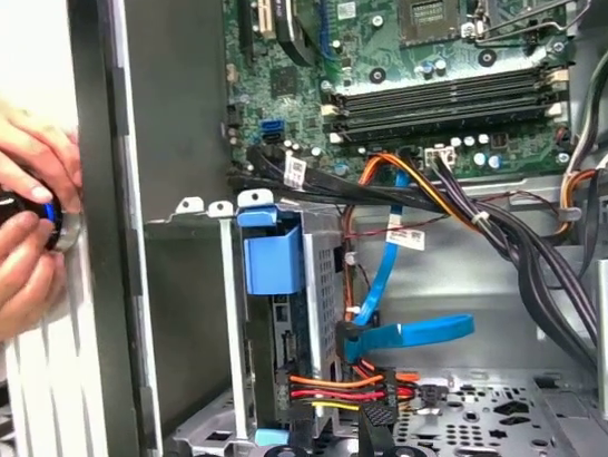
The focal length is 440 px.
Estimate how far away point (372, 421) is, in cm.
14.7
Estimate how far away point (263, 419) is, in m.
0.213
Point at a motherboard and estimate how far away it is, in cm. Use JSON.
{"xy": [347, 70], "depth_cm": 32.8}
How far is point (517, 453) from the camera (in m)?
0.224
